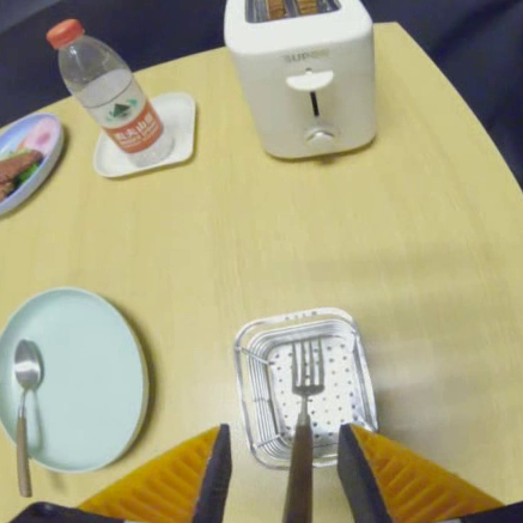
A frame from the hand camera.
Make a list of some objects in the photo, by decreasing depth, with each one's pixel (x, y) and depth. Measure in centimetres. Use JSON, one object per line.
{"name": "white square tray", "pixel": [177, 110], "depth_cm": 45.1}
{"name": "spoon with wooden handle", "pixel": [28, 363], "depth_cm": 32.7}
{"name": "silver metal basket", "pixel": [263, 351], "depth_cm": 29.3}
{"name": "plastic water bottle", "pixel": [91, 71], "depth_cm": 27.3}

